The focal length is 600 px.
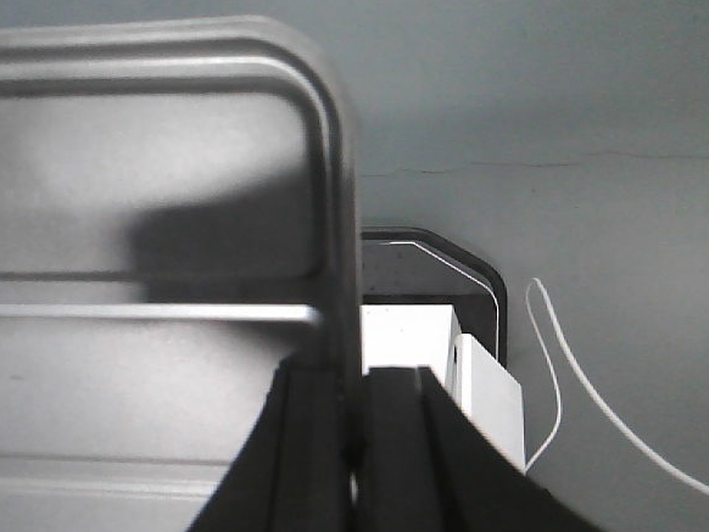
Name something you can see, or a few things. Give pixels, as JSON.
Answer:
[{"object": "white cable", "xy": [589, 387]}]

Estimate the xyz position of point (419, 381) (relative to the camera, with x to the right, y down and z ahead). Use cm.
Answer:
(1.2, 2.1, 11.2)

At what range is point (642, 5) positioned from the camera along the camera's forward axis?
909 millimetres

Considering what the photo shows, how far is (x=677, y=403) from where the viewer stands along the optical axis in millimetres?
1046

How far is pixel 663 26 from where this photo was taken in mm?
909

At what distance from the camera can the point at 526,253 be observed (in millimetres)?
1218

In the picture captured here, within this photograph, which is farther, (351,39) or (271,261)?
(351,39)

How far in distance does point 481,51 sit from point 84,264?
86.9 centimetres

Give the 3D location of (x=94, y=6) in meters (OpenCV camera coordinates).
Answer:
(-0.550, -0.550, 1.257)

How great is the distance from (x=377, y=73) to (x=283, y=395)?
3.073ft

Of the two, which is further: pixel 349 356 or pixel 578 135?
pixel 578 135

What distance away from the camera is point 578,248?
927 millimetres

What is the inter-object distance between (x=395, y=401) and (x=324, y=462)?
0.020 metres

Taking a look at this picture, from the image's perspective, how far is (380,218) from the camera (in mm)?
1254

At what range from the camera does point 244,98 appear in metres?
0.123

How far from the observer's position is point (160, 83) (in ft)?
0.402

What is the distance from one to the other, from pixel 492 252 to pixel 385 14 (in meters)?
0.529

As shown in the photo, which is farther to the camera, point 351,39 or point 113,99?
point 351,39
